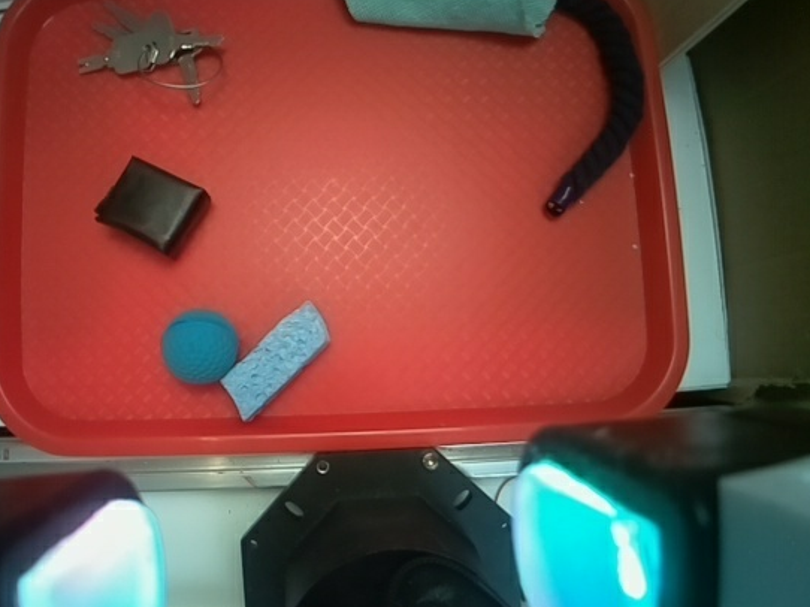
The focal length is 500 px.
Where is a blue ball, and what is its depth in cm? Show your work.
Position in the image: (201, 346)
Opposite edges: (172, 374), (226, 320)
Apparent size = √((226 - 172)² + (374 - 320)²) = 76 px
Actual size ≈ 4.1 cm
Depth = focal length × actual size / apparent size = 500 × 4.1 / 76 = 27.0 cm
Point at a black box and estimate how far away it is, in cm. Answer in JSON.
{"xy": [153, 205], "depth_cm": 25.8}
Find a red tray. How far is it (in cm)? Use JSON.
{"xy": [381, 214], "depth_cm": 28.6}
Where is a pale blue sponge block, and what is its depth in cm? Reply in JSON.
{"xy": [277, 358], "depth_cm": 26.1}
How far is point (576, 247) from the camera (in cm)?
28.9
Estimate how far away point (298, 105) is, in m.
0.288
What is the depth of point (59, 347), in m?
0.278
